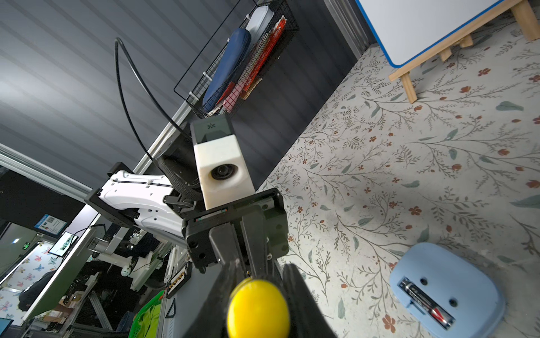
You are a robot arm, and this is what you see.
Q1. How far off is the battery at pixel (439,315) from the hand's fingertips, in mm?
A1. 269

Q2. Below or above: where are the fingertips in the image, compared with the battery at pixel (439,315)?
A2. above

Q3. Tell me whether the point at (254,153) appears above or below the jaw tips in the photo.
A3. above

